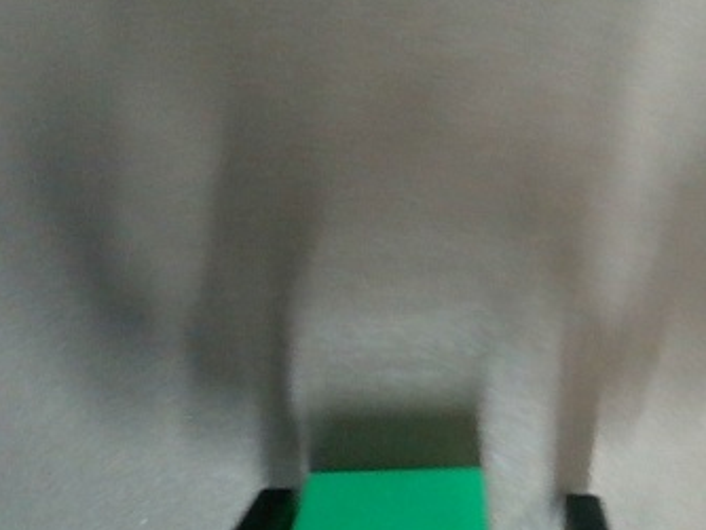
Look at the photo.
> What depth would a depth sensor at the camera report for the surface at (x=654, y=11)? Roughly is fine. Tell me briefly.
Looks like 0.13 metres.
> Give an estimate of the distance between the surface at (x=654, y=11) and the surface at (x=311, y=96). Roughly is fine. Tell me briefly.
Straight line: 0.06 metres.
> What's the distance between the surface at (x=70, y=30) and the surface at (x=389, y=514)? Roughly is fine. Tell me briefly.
Close to 0.10 metres.
